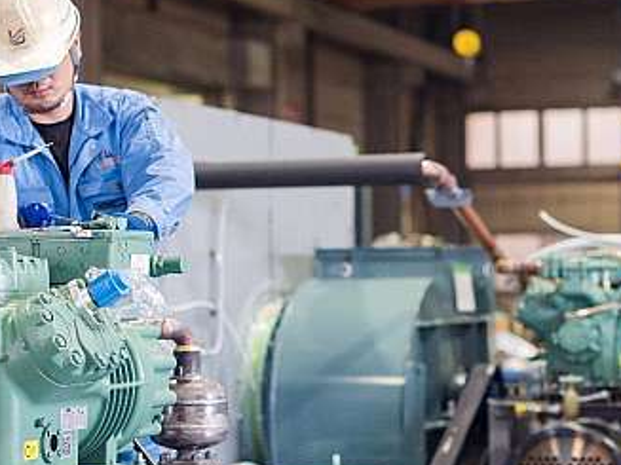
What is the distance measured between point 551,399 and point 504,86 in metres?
12.9

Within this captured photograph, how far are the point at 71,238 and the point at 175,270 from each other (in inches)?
11.9

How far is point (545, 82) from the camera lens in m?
18.5

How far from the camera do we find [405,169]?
17.9ft

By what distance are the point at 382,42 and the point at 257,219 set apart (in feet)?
30.0

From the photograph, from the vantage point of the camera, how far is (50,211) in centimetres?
322

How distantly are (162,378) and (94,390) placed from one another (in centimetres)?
27

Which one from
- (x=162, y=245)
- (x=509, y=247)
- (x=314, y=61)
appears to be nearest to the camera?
(x=162, y=245)

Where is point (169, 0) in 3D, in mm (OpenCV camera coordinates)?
(-1015, -1673, 12648)

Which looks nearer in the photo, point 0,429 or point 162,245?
point 0,429

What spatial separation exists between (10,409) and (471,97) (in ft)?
53.1

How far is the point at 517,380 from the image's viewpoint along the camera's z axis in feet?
20.2

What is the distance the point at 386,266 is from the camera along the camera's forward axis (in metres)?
7.05

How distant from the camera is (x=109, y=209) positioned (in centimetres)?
355

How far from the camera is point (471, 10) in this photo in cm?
1825

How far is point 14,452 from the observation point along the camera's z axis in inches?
105

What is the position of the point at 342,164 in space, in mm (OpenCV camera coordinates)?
(103, -217, 5540)

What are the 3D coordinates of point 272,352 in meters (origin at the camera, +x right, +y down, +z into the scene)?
(-0.14, 0.44, 6.39)

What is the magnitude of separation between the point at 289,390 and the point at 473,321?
1.10 m

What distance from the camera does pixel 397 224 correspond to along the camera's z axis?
15776mm

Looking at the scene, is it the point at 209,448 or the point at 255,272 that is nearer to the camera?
the point at 209,448

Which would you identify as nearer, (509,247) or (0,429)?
(0,429)

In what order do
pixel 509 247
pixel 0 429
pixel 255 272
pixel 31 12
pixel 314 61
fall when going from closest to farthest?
pixel 0 429 < pixel 31 12 < pixel 255 272 < pixel 314 61 < pixel 509 247
